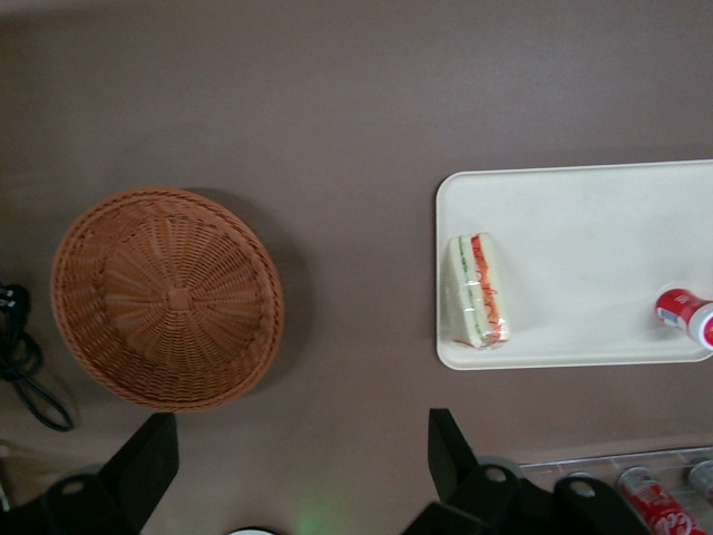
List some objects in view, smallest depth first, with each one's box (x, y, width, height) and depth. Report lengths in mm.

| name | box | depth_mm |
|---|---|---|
| wrapped sandwich | [443, 233, 66, 116] | 510 |
| white tray | [437, 160, 276, 210] | 557 |
| red soda can | [617, 467, 89, 68] | 561 |
| brown wicker basket | [52, 188, 232, 224] | 581 |
| black cable | [0, 284, 74, 148] | 619 |

